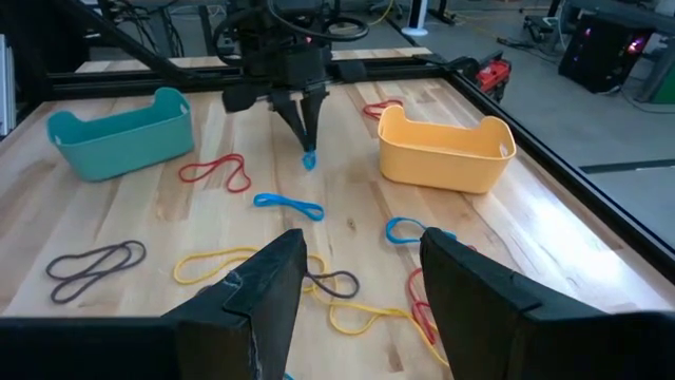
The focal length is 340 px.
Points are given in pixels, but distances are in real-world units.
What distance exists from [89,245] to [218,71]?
1.348 ft

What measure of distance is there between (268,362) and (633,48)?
3.566 meters

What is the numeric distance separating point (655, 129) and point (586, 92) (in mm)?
630

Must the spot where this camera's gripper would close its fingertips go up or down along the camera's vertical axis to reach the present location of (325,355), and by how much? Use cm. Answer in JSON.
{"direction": "down", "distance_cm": 10.9}

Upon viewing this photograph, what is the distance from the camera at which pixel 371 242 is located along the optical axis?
1.141 feet

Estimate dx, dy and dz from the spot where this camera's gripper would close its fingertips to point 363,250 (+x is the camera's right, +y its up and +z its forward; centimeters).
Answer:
(1.6, -4.4, 23.0)

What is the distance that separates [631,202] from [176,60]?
2.158 m

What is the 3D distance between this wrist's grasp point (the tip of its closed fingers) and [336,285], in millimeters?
209

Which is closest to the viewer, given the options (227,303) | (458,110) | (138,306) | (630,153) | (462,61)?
(227,303)

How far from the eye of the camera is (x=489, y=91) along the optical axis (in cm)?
203.0

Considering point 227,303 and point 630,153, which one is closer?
point 227,303

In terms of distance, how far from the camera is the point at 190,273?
0.313 m

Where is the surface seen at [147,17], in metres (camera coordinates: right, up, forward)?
(-0.804, 0.720, 1.446)

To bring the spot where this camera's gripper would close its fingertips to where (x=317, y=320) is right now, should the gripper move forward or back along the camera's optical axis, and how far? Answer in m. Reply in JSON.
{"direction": "forward", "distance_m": 0.172}

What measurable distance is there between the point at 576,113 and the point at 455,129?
267.7cm

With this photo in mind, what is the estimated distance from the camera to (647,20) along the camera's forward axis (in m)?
2.521

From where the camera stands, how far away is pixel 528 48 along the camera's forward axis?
3.645m

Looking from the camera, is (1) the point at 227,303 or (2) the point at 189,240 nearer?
(1) the point at 227,303

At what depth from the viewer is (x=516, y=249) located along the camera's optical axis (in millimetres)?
344

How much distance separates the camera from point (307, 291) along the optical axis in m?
0.301

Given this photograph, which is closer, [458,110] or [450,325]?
[450,325]

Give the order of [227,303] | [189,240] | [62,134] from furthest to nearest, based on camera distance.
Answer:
[62,134]
[189,240]
[227,303]

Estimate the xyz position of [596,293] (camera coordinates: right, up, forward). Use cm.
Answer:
(23.4, -9.6, 30.5)

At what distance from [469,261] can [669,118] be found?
11.318ft

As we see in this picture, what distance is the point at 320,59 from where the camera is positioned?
385 millimetres

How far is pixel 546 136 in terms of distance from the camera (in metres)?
2.258

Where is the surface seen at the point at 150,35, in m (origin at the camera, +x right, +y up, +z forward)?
(-0.831, 0.677, 1.522)
